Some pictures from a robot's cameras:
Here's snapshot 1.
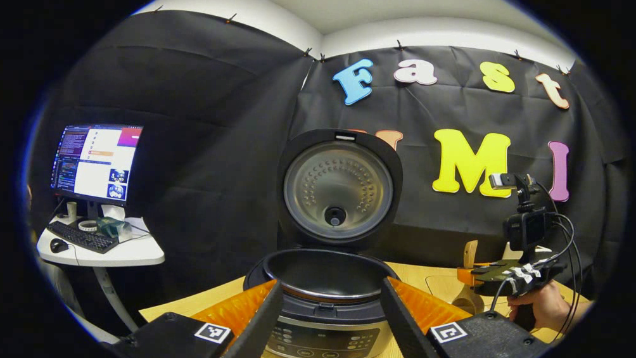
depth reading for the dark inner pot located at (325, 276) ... 300 mm
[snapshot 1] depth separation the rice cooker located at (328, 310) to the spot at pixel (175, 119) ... 510 mm
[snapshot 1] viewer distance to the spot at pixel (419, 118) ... 768 mm
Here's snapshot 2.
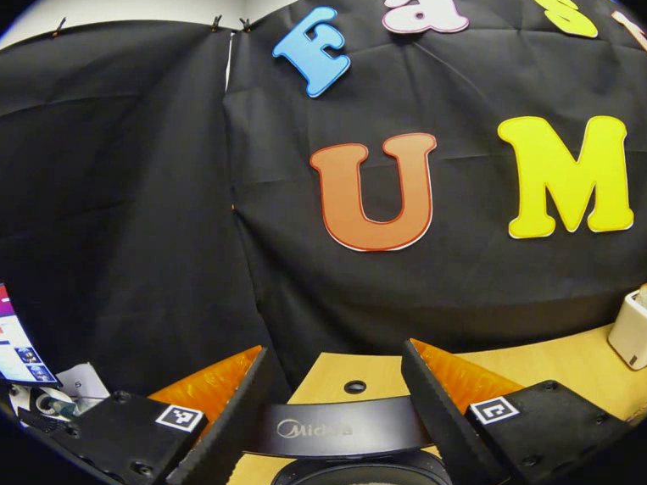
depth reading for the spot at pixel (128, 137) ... 547 mm
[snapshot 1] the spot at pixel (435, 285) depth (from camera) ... 447 mm
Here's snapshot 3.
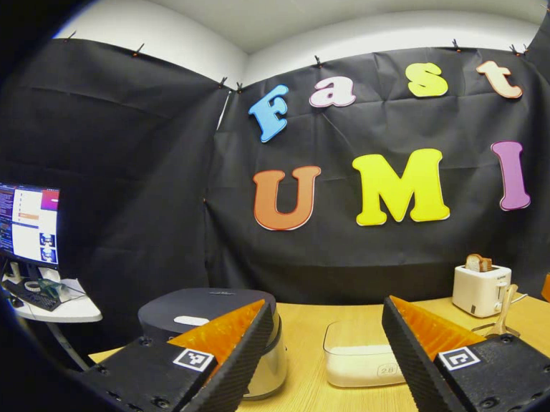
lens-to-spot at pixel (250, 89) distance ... 1251 mm
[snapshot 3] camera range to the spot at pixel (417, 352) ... 64 mm
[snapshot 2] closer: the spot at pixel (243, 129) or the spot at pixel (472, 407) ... the spot at pixel (472, 407)
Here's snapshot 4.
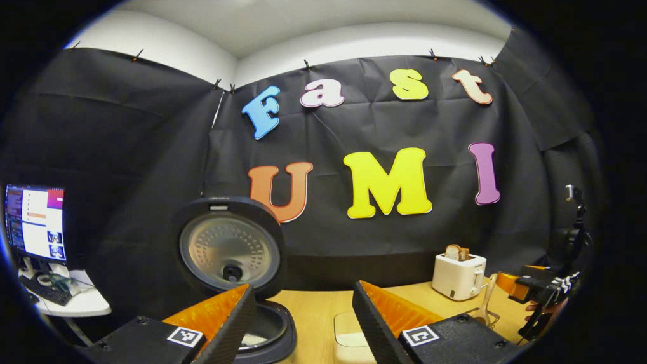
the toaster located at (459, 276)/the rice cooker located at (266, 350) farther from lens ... the toaster
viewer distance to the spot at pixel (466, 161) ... 647 mm
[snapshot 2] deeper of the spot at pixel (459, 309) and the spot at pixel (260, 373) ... the spot at pixel (459, 309)
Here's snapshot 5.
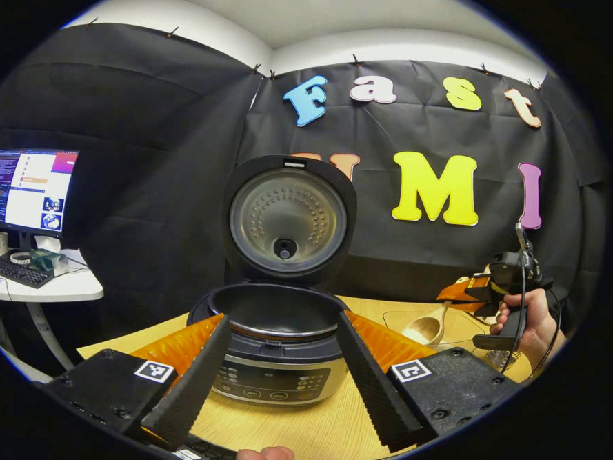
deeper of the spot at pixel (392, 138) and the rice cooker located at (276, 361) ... the spot at pixel (392, 138)
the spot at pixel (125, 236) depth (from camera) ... 630 mm
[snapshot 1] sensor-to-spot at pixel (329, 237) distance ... 347 mm
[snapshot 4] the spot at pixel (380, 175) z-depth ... 751 mm
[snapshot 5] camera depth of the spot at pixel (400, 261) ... 717 mm
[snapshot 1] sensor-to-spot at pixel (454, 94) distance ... 673 mm
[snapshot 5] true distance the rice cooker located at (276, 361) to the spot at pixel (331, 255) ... 231 mm
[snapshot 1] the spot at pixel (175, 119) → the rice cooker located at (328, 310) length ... 911 mm
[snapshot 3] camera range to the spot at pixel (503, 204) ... 447 mm
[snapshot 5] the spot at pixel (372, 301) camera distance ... 717 mm
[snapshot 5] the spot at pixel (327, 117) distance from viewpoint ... 900 mm
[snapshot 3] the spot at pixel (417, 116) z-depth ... 662 mm
